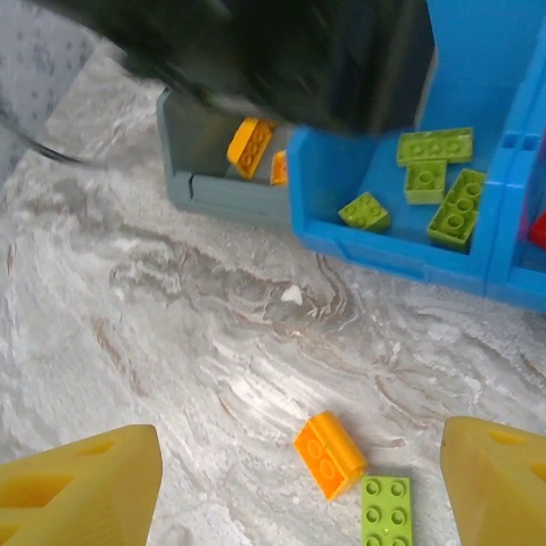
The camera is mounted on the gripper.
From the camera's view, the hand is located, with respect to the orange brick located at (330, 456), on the left.
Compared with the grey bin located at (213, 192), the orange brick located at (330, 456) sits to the right in the photo.
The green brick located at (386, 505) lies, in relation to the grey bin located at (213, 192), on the right side of it in the image.
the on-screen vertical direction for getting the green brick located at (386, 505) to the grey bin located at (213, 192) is up
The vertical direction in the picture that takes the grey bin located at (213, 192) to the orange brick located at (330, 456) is down.
